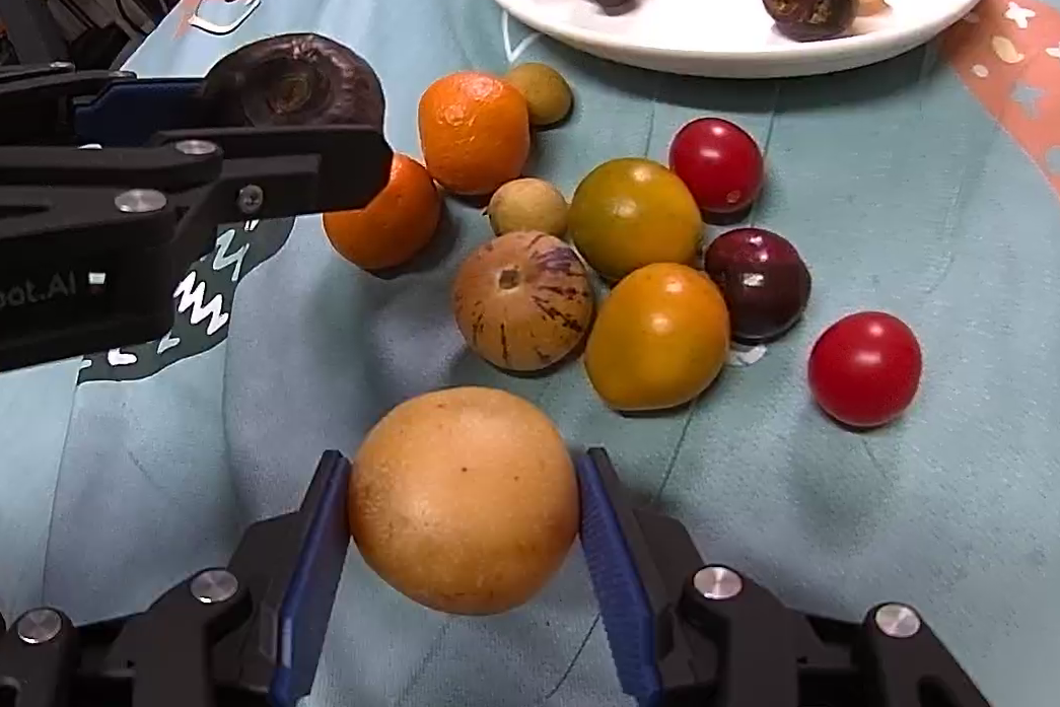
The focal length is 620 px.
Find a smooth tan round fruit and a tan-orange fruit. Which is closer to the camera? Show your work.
Smooth tan round fruit: at (463, 490), depth: about 10.4 cm
Tan-orange fruit: at (383, 234), depth: about 21.8 cm
Depths: 10.4 < 21.8
Answer: smooth tan round fruit
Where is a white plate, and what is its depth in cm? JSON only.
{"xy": [699, 18], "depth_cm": 22.8}
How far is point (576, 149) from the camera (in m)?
0.230
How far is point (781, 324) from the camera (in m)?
0.159
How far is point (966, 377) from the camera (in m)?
0.137
